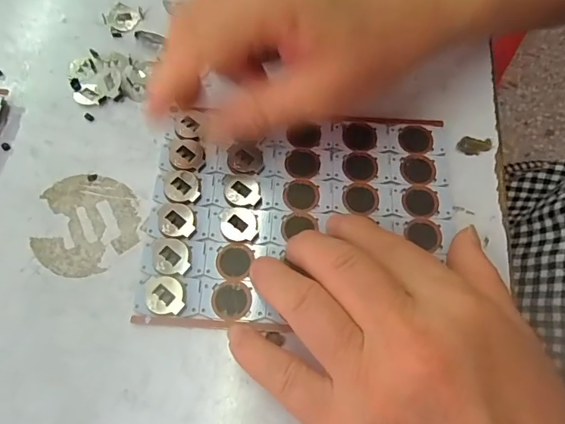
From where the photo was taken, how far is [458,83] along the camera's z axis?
0.244 meters

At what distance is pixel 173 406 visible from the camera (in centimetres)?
18.2

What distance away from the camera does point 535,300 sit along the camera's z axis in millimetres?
227

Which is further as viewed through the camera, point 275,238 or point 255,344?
point 275,238

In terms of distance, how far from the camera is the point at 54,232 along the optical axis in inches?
8.21

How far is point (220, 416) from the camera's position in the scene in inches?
7.12

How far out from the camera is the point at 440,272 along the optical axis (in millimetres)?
153

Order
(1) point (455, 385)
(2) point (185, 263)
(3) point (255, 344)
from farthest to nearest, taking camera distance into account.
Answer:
(2) point (185, 263)
(3) point (255, 344)
(1) point (455, 385)

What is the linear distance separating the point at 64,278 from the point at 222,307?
0.076 metres

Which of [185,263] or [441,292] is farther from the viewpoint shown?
[185,263]

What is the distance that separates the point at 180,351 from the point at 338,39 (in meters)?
0.147

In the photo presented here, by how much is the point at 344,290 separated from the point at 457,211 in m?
0.098

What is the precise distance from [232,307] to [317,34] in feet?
0.400

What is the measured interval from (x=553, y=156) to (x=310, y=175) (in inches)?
44.60

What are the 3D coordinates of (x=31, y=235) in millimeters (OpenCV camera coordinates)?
(-122, 11, 208)

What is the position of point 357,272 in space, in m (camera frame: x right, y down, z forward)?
(0.027, 0.022, 0.155)

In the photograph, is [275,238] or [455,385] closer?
[455,385]

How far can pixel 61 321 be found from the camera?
0.634 feet

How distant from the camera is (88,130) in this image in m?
0.231

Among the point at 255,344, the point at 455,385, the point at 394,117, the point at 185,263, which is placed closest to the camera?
the point at 455,385

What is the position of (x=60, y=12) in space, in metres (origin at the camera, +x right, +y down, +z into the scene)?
(-0.135, -0.122, 0.260)

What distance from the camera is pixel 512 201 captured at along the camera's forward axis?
305 mm

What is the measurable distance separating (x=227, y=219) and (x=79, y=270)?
0.074m
